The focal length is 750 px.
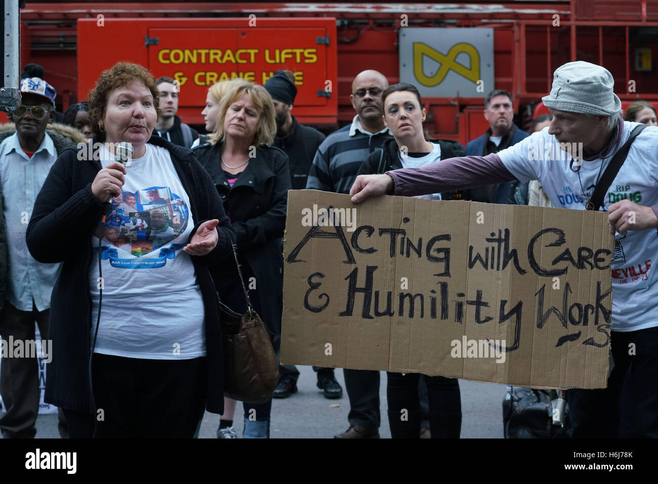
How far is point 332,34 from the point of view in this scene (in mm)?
7977

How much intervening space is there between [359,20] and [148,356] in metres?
6.43

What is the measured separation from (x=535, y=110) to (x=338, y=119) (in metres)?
2.06

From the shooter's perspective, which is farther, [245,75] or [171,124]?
[245,75]

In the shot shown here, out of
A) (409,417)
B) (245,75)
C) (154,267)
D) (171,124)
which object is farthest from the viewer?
(245,75)

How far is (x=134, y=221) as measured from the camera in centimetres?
267

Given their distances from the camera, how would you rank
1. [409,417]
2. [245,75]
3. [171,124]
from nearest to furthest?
[409,417]
[171,124]
[245,75]

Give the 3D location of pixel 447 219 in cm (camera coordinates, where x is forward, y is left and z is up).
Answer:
(279, -44, 8)

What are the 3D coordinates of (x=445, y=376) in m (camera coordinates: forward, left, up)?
(2.74, -0.42, -0.49)

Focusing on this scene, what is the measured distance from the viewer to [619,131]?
2768 mm

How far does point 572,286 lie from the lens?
2.73 meters

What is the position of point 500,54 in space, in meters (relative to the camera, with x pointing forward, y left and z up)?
(8.34, -1.90, 2.07)

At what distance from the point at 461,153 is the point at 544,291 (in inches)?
57.4

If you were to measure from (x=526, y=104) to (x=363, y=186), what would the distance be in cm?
587

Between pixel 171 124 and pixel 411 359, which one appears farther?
pixel 171 124

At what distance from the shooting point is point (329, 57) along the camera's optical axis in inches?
313

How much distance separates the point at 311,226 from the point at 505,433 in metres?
2.04

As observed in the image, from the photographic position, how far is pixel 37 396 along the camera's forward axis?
13.3 feet

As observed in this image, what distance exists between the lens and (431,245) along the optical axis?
9.12ft

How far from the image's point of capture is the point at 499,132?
646 cm

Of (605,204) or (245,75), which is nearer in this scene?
(605,204)

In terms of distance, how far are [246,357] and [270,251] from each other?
1400 mm

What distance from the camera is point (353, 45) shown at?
8.35 meters
